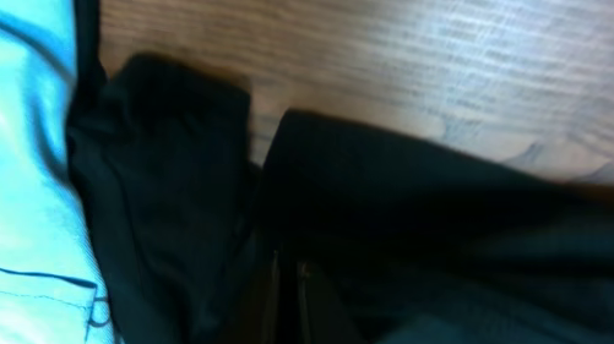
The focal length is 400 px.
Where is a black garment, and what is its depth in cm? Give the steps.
Pixel: (449, 254)
Opposite edges: (83, 201), (583, 201)
Size in the image = 583 - 83 = 500 px
Actual size ≈ 20.9 cm
Distance = focal length * actual size / size in the image = 400 * 20.9 / 500 = 16.7 cm
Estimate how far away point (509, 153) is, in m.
0.165
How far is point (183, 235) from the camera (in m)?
0.173
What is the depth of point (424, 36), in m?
0.159
